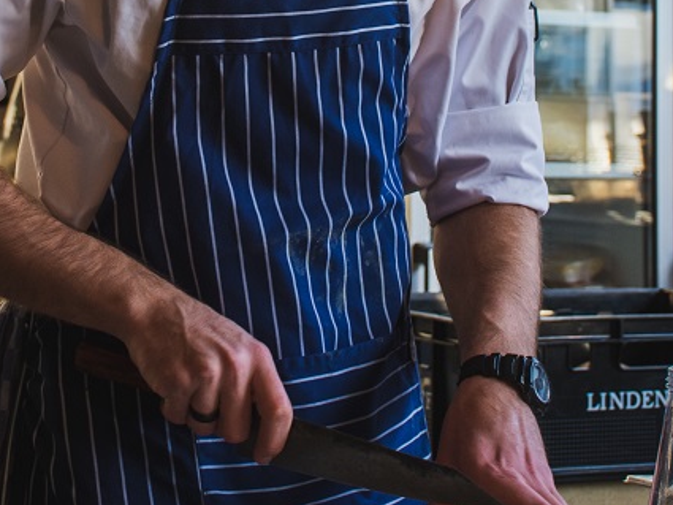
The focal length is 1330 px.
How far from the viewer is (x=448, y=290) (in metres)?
1.13

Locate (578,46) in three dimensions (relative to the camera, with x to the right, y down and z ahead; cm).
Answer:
(52, -45, 291)

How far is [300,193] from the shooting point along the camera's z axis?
96 centimetres

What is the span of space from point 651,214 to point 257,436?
6.90 feet

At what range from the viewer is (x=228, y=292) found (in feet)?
3.06

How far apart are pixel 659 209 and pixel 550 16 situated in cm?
46

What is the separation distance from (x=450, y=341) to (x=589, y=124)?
1.56 meters

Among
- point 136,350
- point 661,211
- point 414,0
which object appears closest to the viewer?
point 136,350

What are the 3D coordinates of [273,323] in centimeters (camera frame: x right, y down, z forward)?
(-4, 5, 94)

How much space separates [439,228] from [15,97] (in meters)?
1.50

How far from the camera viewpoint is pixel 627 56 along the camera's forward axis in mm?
2868

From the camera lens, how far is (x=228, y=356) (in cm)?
79

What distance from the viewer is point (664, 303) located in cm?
184

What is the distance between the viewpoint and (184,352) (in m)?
0.80

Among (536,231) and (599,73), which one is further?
(599,73)

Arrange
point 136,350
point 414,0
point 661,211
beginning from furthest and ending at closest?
point 661,211
point 414,0
point 136,350

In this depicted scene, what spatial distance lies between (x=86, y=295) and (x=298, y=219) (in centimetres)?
19

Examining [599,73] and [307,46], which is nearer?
[307,46]

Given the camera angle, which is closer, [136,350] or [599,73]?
[136,350]

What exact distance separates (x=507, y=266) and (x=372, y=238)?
128mm

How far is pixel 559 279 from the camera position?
2845 mm

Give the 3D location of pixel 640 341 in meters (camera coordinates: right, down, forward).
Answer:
(0.34, 0.10, 1.50)

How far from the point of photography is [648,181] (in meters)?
2.82
